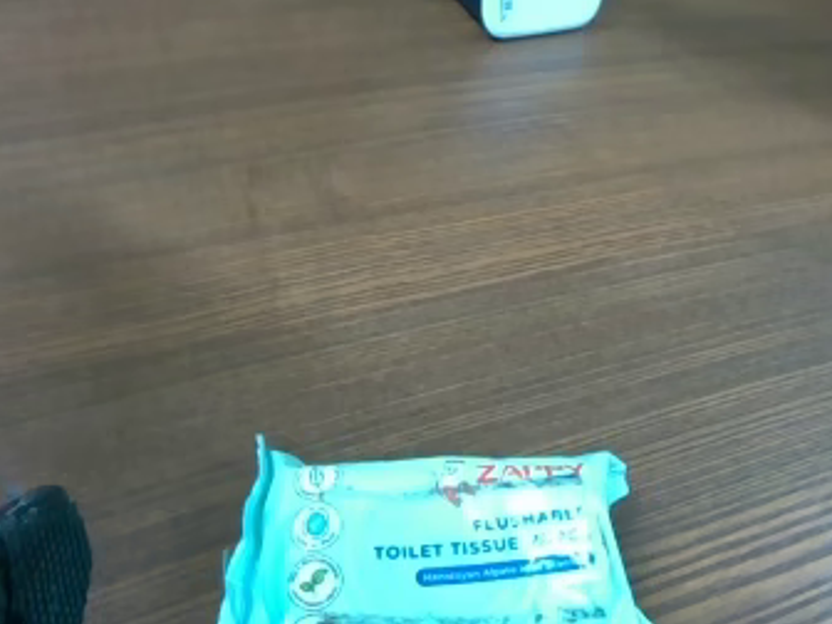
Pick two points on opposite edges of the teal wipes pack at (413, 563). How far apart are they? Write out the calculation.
Physical span ≈ 10.8 cm
Edge pixels: (229, 563), (620, 563)
Span in pixels = 620 - 229 = 391 px
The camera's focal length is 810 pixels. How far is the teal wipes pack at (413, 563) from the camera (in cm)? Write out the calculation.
Distance = focal length × physical span / span in pixels = 810 × 10.8 / 391 = 22.4 cm
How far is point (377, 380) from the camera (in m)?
0.299
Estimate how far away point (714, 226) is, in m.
0.394
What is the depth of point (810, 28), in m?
0.574
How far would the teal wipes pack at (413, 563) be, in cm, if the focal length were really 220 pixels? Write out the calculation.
Distance = focal length × physical span / span in pixels = 220 × 10.8 / 391 = 6.1 cm
